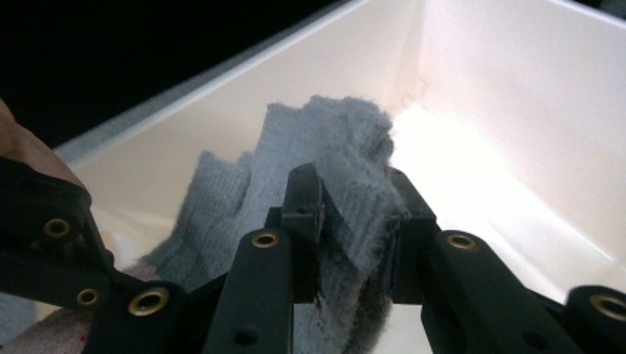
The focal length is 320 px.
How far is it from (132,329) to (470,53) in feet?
0.861

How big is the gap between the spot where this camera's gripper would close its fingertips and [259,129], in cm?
13.3

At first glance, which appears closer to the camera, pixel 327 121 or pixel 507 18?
pixel 327 121

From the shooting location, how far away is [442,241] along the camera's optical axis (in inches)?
2.84

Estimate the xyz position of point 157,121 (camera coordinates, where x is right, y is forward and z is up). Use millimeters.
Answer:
(-89, 185, 33)

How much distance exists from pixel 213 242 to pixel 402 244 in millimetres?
101

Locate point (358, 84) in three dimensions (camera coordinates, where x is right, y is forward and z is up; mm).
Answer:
(37, 259, 75)

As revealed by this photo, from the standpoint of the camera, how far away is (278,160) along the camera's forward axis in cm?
14.1

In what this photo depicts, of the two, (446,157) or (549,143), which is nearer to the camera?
(549,143)

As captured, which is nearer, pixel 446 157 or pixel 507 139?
pixel 507 139

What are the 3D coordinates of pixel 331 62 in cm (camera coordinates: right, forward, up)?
(1.4, 22.6, 8.1)

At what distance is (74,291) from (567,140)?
10.58 inches

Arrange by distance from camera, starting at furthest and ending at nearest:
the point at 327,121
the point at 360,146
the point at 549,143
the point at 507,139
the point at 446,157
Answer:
the point at 446,157, the point at 507,139, the point at 549,143, the point at 327,121, the point at 360,146

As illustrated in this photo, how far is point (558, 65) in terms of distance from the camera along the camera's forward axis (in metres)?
0.188

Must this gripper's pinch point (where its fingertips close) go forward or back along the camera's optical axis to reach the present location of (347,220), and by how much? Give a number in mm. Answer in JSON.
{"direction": "back", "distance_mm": 24}

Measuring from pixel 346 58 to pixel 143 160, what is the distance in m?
0.153

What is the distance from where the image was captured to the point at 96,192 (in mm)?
192

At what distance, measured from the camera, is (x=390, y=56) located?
0.258 metres

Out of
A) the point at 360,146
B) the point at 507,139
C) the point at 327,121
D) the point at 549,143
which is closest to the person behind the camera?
the point at 360,146

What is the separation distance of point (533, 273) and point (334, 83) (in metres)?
0.201

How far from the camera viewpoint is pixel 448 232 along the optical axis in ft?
0.250

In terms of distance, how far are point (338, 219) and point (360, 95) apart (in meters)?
0.199

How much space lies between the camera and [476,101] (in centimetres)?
25.6

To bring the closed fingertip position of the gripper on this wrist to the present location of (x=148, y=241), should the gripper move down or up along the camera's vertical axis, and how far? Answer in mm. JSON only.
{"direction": "down", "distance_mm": 37}

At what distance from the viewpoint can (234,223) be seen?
145 mm

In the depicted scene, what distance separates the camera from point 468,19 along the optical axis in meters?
0.219

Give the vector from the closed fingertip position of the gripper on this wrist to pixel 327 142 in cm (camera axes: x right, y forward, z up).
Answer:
(-0.4, 0.3, 2.1)
